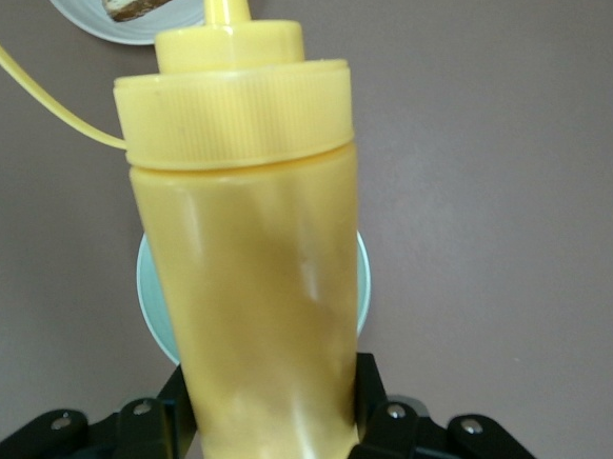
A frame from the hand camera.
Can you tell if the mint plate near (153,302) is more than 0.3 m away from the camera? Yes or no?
yes
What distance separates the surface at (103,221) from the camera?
about 37.9 cm
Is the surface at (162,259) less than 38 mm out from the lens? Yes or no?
no
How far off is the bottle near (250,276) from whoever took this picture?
about 8.3 cm
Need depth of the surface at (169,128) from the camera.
about 7.4 cm
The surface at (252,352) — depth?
about 9.1 cm
